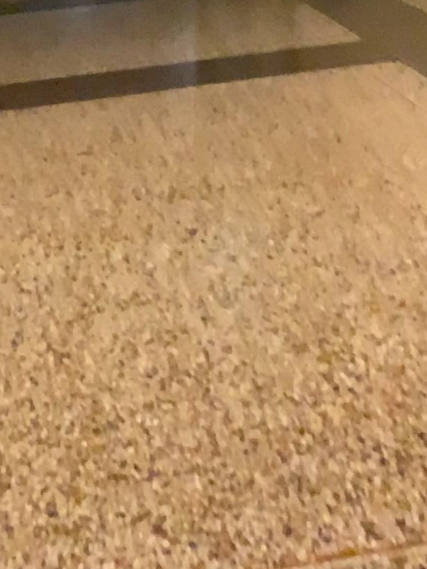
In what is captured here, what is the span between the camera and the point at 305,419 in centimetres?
265

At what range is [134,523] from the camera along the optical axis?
2341 millimetres

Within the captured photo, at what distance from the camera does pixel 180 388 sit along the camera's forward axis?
280 cm

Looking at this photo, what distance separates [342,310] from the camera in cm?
314

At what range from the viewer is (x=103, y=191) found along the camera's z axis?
4099 mm

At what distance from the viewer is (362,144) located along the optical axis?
4410 millimetres

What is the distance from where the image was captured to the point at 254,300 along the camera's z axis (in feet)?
10.6

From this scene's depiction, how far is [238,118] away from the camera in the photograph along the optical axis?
477cm

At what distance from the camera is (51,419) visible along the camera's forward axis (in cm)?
272
